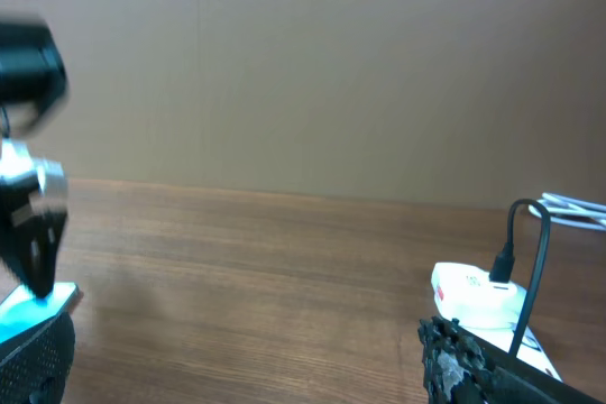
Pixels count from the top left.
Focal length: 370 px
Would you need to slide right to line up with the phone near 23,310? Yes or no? No
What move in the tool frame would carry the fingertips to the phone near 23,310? 228 mm to the left, 178 mm down, 209 mm forward
